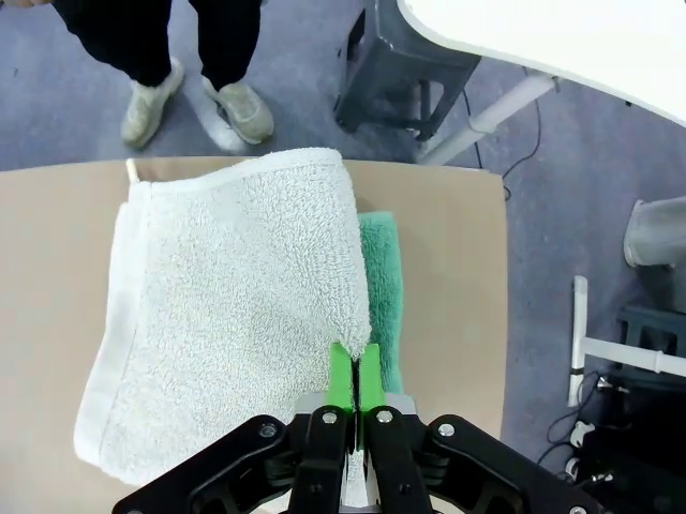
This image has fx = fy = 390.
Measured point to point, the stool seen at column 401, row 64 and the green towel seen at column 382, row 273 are 0.732 meters apart.
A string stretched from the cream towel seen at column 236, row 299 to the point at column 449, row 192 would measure 0.180 meters.
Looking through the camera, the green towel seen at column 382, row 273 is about 0.246 meters away.
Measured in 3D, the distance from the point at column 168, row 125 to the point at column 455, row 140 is 0.859 meters.
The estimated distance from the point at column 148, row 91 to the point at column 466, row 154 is 1.025 meters.
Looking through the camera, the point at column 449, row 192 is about 0.279 meters away.
